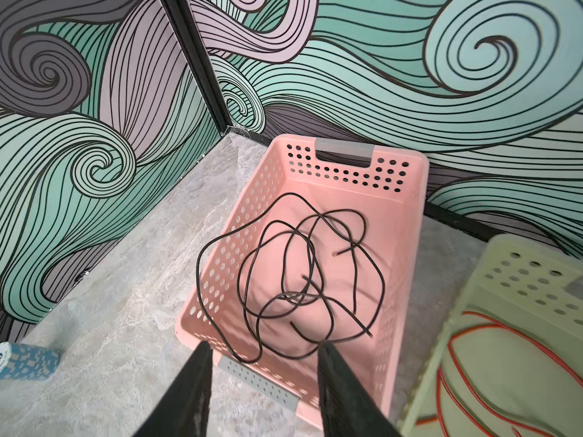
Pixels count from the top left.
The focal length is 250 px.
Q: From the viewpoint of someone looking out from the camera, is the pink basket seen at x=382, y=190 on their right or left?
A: right
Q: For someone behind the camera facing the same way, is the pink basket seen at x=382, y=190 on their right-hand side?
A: yes
